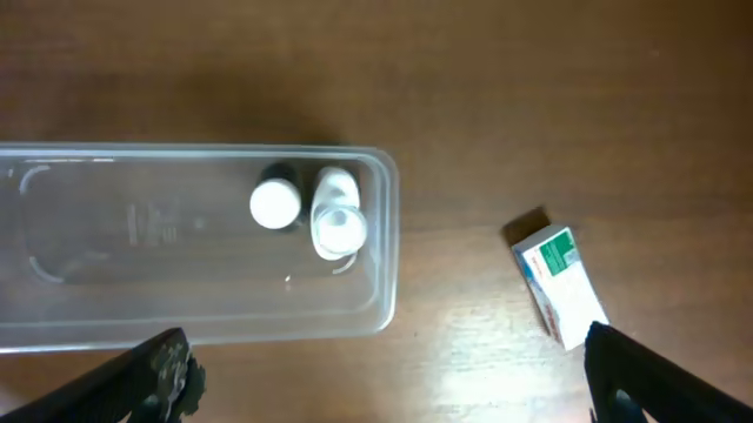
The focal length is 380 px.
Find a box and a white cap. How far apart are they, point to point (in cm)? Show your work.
Box: pixel (547, 256), depth ≈ 36.4 cm
White cap: pixel (275, 197), depth ≈ 23.5 cm
Difference across the image ≈ 23.2 cm
Depth difference = 36.4 − 23.5 = 12.9 cm
Straight-line distance = √(difference across the image² + depth difference²) = √(23.2² + 12.9²) = 26.5 cm
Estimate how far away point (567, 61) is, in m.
0.367
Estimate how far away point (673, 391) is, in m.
0.066
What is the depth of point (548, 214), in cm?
38.8
